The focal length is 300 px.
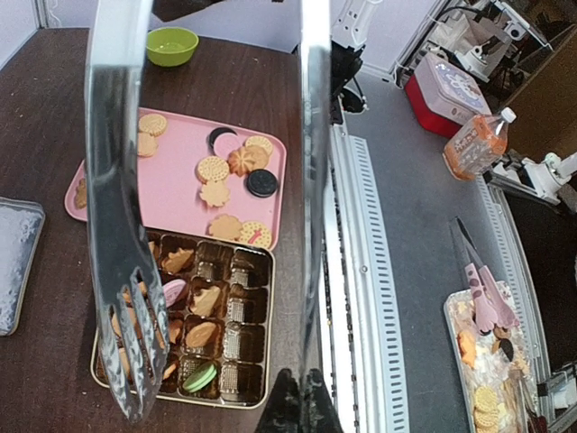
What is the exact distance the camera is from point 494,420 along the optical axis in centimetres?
35.9

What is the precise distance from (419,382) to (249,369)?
0.260 meters

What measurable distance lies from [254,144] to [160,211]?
0.613 feet

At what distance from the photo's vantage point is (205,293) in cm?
31.6

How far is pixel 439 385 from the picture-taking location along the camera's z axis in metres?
0.391

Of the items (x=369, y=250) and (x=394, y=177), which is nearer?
(x=369, y=250)

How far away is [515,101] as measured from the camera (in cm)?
219.5

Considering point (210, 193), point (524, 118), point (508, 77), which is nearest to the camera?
point (210, 193)

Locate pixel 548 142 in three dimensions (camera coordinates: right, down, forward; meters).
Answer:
(2.104, -0.691, 1.869)

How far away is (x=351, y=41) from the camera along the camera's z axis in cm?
45.8

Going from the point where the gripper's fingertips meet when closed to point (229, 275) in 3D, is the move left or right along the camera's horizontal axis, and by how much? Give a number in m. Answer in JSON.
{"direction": "left", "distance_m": 0.077}

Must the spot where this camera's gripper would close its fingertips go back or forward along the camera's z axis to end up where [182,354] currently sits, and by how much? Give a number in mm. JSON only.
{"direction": "forward", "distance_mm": 183}

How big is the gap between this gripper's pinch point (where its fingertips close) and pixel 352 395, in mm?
320

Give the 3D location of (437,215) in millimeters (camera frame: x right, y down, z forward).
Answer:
(279, -21, 556)

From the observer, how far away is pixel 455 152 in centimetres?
61.7

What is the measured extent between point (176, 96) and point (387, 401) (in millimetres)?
602

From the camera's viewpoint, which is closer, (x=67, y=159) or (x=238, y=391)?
(x=238, y=391)

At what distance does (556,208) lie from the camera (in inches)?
31.75

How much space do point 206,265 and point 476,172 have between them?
24.00 inches

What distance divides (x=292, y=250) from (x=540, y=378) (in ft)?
2.033

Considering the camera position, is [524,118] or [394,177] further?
[524,118]

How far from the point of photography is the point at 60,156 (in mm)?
366

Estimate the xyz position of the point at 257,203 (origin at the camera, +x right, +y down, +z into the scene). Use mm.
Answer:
(-57, -33, 438)

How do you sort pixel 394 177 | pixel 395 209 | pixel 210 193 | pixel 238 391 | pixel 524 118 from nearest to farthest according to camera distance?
pixel 238 391, pixel 210 193, pixel 395 209, pixel 394 177, pixel 524 118

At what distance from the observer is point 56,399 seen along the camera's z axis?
234mm

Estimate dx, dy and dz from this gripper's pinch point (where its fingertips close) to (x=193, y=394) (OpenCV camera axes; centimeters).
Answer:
(-10.5, 11.6, 16.8)

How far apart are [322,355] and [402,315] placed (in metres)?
0.146
